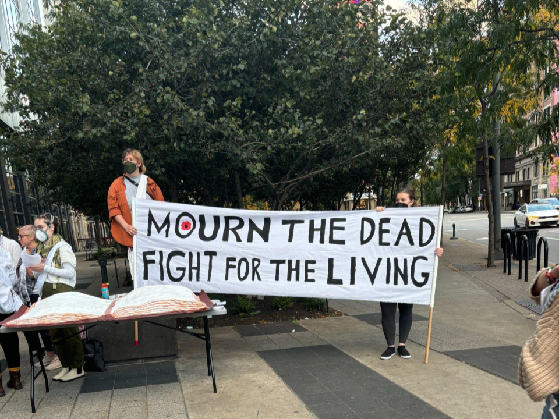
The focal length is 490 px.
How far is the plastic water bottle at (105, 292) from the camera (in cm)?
628.5
